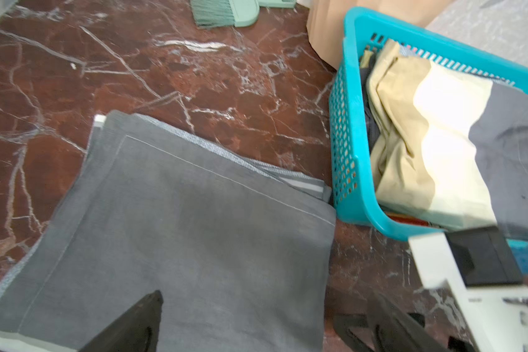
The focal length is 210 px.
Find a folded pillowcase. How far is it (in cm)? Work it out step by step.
Location: (175, 210)
Edges: (44, 233), (329, 261)
Apparent size = √((329 - 44)² + (261 - 233)²) = 286 px
Actual size ≈ 29.4 cm
Depth = focal length × actual size / apparent size = 210 × 29.4 / 286 = 21.6 cm
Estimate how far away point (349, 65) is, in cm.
21.7
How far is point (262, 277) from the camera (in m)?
0.230
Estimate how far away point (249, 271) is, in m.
0.228
